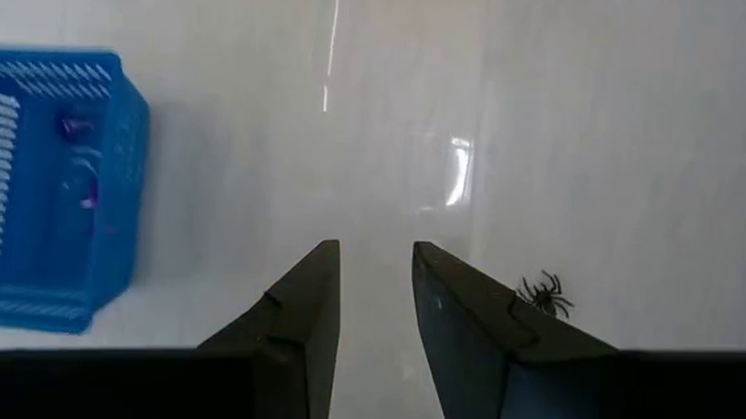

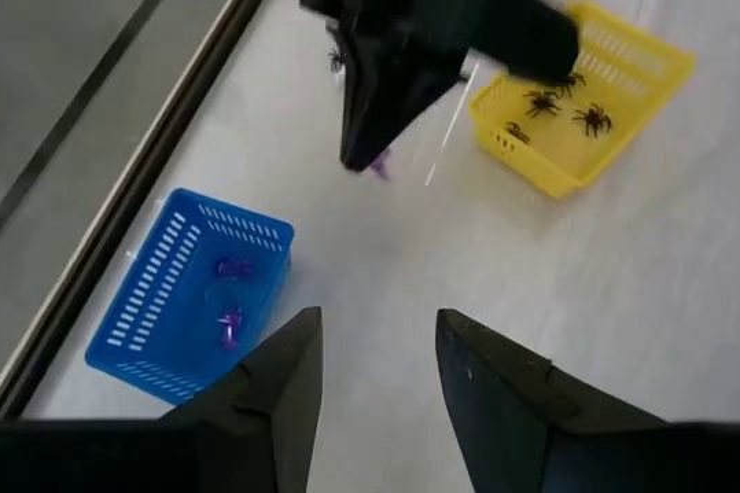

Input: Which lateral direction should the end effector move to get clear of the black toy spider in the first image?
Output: left
